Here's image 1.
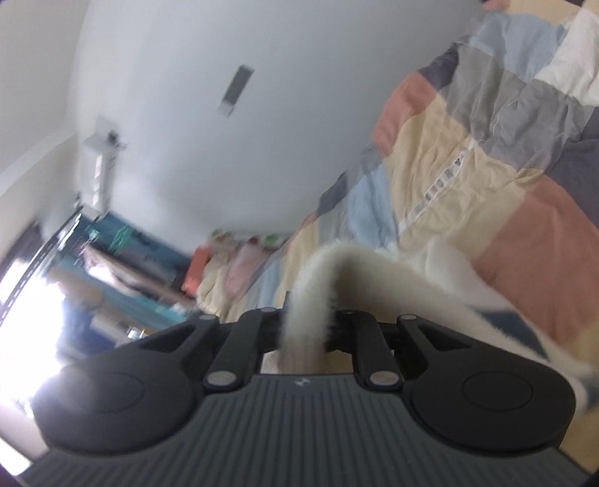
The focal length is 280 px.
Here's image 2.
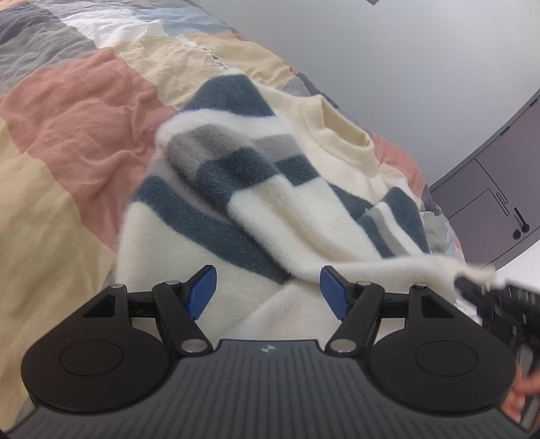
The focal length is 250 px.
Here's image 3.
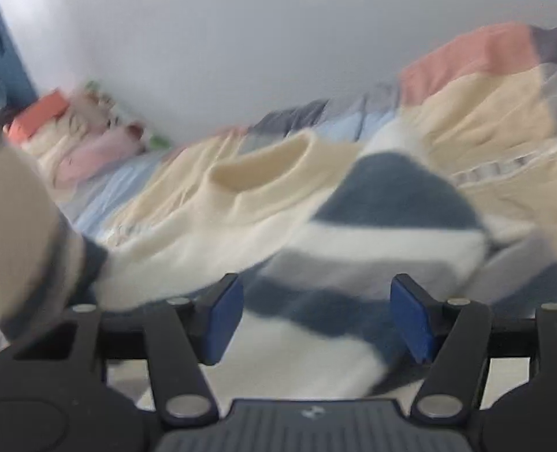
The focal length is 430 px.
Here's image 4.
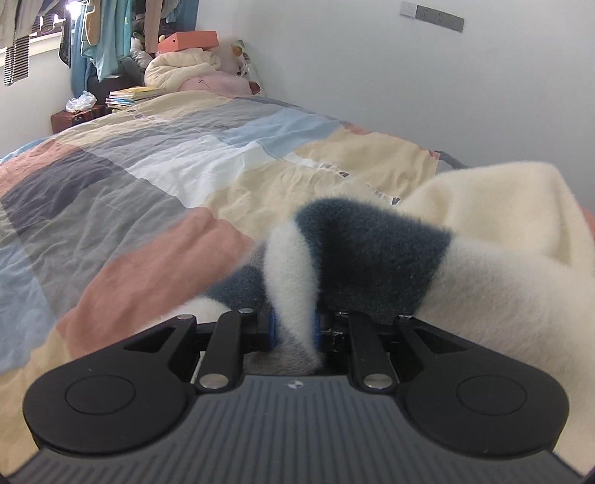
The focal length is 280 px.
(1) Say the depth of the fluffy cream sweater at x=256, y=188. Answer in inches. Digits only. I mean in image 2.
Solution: 8.7
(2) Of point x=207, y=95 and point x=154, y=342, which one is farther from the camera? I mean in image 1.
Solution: point x=207, y=95
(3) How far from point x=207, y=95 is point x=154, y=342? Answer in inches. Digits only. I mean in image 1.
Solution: 74.7
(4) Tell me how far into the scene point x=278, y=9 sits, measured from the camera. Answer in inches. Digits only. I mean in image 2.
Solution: 49.4
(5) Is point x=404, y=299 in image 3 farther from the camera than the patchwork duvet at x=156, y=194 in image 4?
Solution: No.
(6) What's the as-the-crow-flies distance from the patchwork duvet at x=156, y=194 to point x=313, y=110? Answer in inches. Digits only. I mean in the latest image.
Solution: 60.5
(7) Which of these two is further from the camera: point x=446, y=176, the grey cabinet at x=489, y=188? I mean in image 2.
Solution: point x=446, y=176
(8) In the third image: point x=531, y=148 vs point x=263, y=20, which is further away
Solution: point x=263, y=20
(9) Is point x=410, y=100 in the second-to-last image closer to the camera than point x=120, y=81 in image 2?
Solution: No.
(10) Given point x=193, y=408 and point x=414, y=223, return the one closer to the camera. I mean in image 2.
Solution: point x=193, y=408
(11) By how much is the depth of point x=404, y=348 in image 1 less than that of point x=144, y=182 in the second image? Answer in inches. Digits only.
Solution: 3.9
